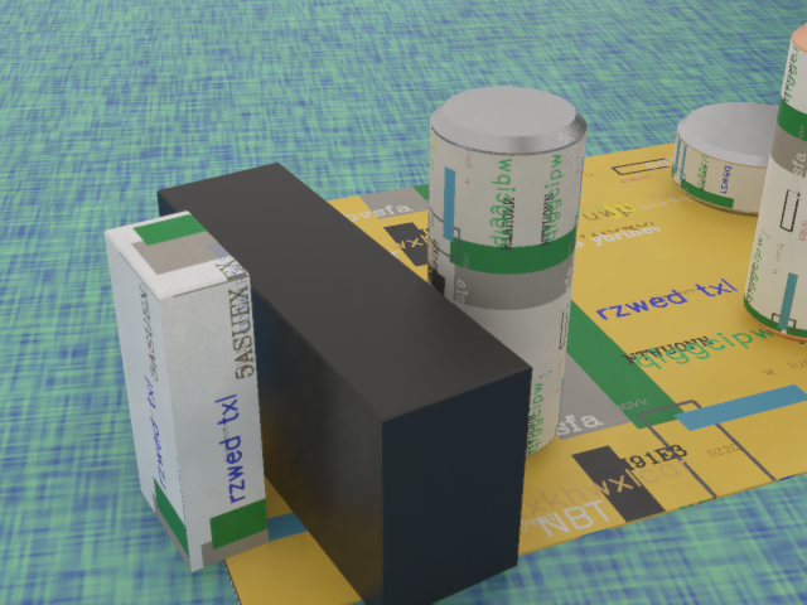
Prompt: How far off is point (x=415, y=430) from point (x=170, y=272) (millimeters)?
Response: 87

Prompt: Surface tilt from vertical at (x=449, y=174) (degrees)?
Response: 0

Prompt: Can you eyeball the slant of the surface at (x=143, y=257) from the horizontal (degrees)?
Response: 0

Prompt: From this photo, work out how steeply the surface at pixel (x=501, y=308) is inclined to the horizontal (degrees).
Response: 90

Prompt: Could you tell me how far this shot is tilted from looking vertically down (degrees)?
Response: 59

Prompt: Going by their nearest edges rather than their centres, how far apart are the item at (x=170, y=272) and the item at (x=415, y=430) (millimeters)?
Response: 14

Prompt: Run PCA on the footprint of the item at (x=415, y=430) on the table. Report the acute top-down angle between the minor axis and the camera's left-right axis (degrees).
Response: 32

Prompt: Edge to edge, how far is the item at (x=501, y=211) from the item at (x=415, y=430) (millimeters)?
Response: 11

